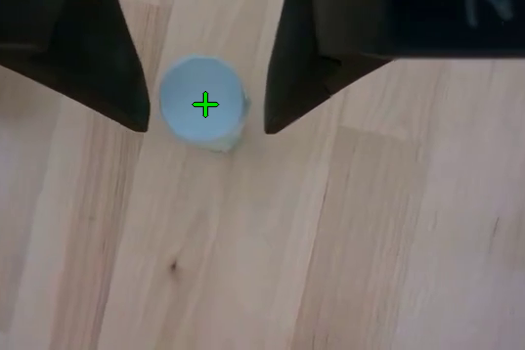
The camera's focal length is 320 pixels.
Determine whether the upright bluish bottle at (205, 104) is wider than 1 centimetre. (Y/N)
Y

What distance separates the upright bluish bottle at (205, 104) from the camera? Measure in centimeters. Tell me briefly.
Somewhere near 9.8 centimetres.

